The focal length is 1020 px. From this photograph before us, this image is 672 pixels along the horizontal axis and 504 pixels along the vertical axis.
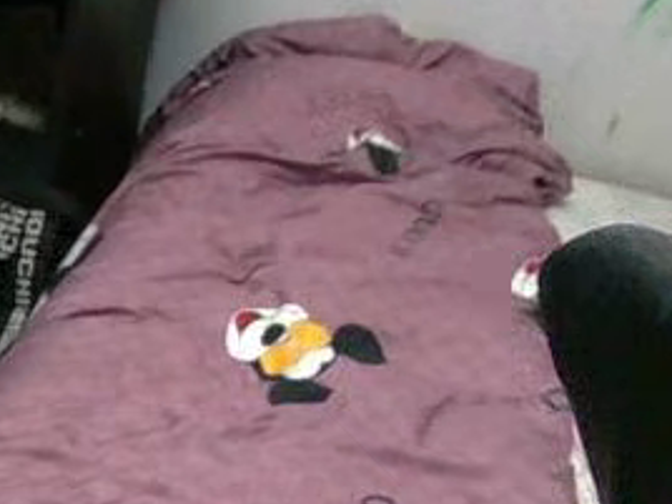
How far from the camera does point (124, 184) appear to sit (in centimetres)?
110.5

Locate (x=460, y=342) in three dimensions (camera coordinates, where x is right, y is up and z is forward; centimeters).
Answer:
(10.2, -7.7, 91.9)

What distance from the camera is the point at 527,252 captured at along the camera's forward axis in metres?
1.12

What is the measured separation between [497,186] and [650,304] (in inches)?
45.23

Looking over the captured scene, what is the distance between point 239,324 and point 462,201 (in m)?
0.40

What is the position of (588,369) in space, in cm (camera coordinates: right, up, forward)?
(2.3, -1.1, 10.3)

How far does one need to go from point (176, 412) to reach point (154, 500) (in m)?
0.10

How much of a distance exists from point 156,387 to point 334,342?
172 millimetres

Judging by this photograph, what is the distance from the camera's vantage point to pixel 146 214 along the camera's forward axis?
995mm

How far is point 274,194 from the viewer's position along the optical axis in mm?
1086

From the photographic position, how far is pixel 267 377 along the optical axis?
2.653 feet

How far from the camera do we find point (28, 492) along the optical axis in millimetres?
623

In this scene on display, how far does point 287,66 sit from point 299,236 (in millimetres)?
374

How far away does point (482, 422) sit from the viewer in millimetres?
818

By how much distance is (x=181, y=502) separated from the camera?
65.0cm

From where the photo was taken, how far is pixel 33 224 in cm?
118.0

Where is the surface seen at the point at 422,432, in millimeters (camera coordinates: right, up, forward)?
(60, -133, 788)

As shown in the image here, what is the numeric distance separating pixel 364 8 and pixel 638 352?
1.38 m
